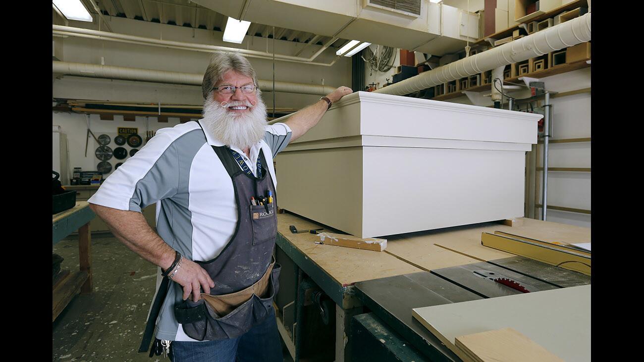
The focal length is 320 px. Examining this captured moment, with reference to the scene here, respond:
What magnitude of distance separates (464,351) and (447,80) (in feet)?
12.7

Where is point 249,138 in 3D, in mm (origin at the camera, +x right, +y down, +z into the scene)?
(-294, -174, 1305)

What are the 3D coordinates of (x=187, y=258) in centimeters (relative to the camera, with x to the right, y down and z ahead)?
(-48, 28, 114)

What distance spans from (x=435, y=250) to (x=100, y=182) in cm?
672

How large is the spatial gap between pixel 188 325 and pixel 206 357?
16 cm

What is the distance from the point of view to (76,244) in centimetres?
549

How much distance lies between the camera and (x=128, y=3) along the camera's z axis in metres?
5.88

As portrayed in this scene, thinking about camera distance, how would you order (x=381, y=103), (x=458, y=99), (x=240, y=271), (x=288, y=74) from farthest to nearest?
(x=288, y=74) → (x=458, y=99) → (x=381, y=103) → (x=240, y=271)

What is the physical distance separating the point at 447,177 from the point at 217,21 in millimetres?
6452

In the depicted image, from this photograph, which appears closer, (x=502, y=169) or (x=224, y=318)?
(x=224, y=318)

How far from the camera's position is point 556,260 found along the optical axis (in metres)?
1.26

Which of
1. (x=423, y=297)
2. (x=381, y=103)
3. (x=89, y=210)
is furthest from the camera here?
(x=89, y=210)

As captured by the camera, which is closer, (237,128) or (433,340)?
(433,340)

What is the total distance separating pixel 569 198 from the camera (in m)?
3.23

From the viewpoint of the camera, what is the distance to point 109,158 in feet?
21.9

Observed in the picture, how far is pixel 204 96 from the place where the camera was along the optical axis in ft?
4.70

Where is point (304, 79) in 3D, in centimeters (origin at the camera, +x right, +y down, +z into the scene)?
(-41, -242, 764)

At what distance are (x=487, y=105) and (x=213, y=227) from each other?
13.7ft

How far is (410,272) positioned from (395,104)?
804 mm

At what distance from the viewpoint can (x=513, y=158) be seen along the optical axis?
2.08m

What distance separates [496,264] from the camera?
4.24 feet

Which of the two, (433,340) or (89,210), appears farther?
(89,210)

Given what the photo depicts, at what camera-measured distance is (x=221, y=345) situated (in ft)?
3.92
